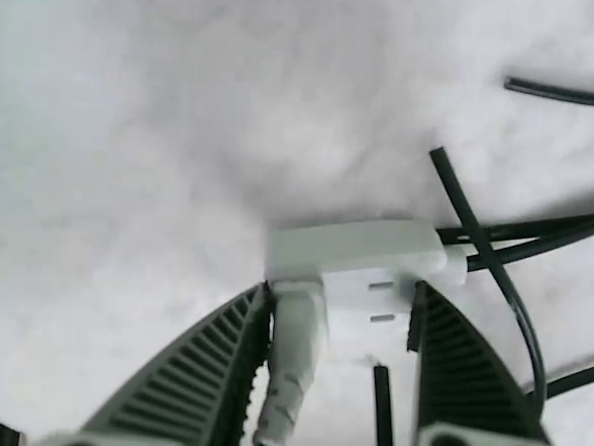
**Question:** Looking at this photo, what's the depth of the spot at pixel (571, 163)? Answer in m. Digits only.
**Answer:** 0.115

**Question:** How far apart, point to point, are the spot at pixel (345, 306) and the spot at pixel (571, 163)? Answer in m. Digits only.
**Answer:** 0.072

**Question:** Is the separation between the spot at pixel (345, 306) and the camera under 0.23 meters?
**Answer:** Yes

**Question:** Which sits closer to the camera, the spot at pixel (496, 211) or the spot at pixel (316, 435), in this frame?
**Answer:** spot at pixel (496, 211)

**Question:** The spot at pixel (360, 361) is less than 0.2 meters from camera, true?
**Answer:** Yes

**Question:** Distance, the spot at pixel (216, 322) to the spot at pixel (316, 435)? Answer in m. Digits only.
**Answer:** 0.084

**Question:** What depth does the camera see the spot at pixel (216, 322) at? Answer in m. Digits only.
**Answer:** 0.110

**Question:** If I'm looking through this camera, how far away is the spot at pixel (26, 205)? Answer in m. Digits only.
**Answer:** 0.142

